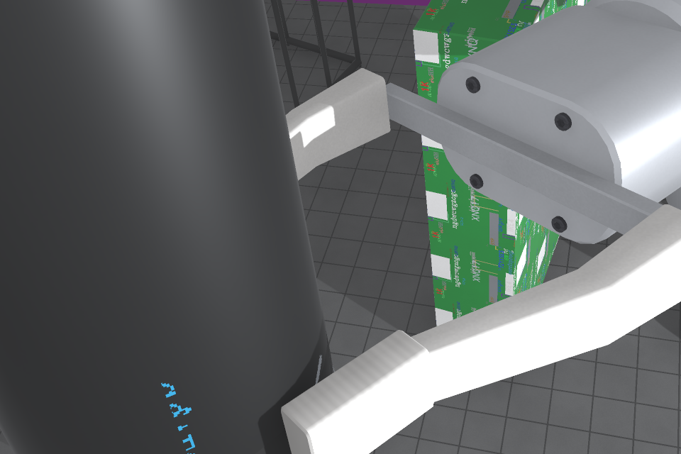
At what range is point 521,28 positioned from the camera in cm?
38.7

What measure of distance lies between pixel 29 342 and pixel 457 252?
394mm

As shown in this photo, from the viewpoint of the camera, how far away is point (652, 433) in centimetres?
55.0

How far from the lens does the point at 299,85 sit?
0.847 metres

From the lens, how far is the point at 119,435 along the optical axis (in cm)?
15.3

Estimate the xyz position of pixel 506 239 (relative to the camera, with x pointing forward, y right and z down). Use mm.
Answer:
(484, 97, 7)

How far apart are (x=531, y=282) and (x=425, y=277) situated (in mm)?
102

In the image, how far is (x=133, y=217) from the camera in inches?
5.03

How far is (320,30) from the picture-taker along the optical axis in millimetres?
769

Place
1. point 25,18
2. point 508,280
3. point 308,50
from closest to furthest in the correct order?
point 25,18, point 508,280, point 308,50

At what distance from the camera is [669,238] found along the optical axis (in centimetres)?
19.1

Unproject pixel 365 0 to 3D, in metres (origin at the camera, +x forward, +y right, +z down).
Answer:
(2.326, 0.071, -0.638)

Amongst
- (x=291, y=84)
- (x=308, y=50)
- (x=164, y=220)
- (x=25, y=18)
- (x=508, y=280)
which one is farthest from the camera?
(x=308, y=50)

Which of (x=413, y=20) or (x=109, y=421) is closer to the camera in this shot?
(x=109, y=421)

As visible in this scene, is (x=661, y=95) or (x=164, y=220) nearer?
(x=164, y=220)

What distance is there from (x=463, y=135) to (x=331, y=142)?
1.73 inches

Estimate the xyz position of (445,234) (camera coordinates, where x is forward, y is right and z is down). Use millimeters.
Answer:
(504, 64, 5)

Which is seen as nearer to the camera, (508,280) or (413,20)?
(508,280)

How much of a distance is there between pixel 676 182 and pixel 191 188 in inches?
6.39

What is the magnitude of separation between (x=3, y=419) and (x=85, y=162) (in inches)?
2.73

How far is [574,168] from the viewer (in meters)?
0.226

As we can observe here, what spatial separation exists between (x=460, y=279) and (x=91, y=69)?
437mm

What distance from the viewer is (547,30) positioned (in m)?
0.257
